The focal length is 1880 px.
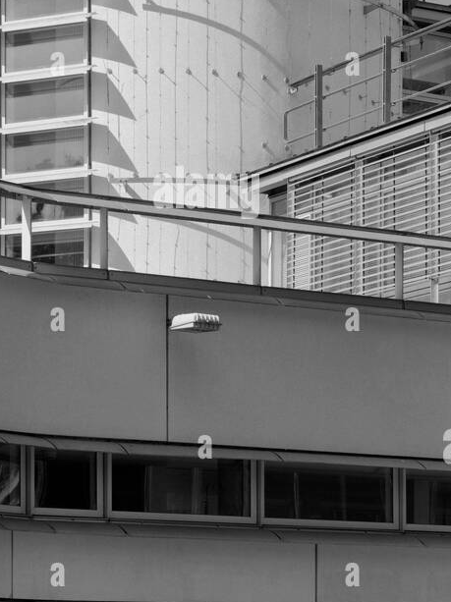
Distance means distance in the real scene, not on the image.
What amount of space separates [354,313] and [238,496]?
1.84m

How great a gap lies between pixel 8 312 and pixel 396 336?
3.54 m

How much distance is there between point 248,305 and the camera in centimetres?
1579

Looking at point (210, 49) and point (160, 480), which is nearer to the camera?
point (160, 480)

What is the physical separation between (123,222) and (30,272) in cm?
1577

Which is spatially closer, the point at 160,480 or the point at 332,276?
the point at 160,480

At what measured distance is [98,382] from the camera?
15145mm

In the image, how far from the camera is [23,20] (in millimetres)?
32199

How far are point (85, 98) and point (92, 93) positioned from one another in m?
0.14

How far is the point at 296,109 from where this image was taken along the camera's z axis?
32142 mm

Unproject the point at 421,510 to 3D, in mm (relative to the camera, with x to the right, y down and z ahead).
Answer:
(1721, 1841, 16682)

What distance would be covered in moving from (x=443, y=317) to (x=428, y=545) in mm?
1984

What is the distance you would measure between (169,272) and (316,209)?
3.59 m

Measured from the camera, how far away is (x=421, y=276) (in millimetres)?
22700

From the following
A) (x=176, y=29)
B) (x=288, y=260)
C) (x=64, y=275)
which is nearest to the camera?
(x=64, y=275)

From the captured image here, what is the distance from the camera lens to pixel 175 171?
3100cm

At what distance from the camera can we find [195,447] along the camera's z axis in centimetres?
1553

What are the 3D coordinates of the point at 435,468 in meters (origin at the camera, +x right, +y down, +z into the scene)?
(1.82, 1.45, 16.37)

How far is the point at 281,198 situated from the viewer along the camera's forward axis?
29599 millimetres

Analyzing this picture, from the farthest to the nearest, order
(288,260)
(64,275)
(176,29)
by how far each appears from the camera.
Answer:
(176,29) > (288,260) > (64,275)

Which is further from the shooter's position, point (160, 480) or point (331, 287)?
point (331, 287)

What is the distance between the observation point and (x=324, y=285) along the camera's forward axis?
25.1 m

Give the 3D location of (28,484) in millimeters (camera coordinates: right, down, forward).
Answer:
(-1582, 1478, 15214)
